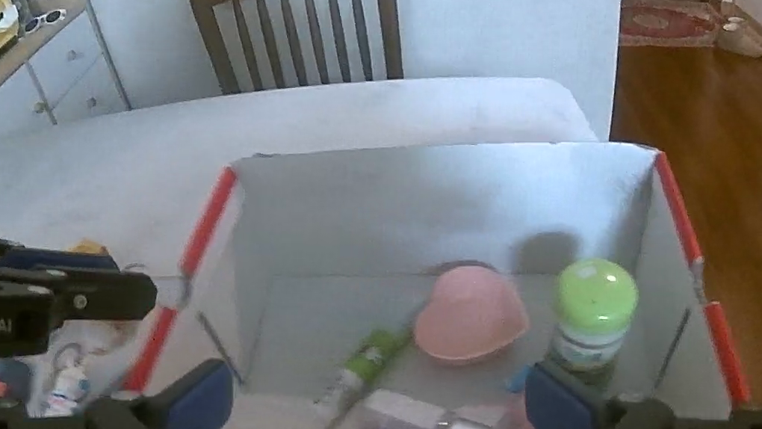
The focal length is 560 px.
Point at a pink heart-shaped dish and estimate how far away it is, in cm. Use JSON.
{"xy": [469, 318], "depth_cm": 34.7}
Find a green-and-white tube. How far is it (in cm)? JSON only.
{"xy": [364, 363], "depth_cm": 33.9}
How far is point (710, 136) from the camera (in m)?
1.684
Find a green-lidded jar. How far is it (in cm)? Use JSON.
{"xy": [592, 318], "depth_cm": 26.6}
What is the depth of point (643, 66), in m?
2.060
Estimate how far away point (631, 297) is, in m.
0.267
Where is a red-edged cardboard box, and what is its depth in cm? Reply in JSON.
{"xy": [722, 327], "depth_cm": 21.7}
